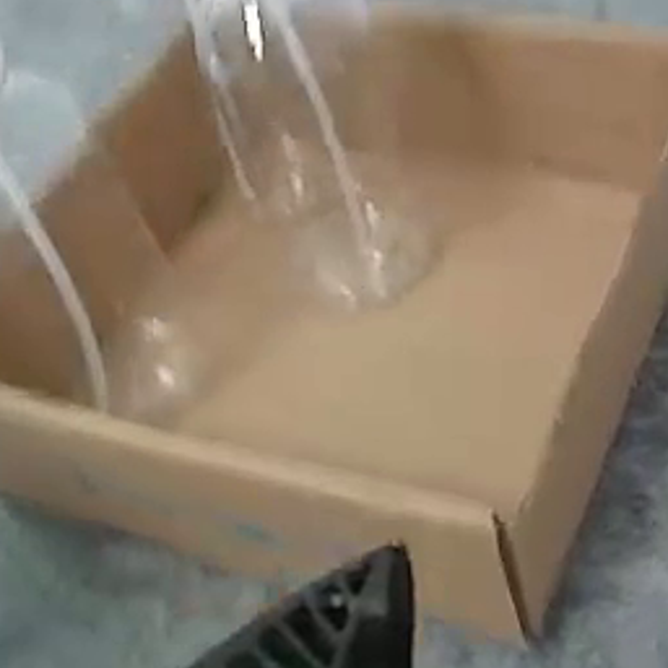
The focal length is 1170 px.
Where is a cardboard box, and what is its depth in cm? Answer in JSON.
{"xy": [443, 419], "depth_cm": 31.8}
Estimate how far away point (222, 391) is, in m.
0.334
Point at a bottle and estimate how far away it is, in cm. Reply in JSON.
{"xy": [282, 16], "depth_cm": 27.9}
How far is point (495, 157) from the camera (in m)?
0.376
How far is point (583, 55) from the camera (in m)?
0.334
